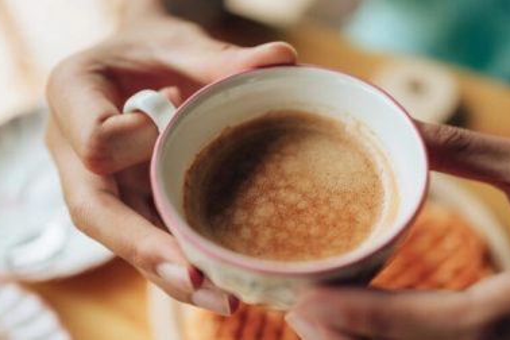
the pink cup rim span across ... 82 millimetres
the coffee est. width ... 73 millimetres
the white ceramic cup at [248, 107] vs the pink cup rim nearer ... the pink cup rim
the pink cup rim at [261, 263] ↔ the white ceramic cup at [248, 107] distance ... 77 millimetres
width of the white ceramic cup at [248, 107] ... 91 millimetres
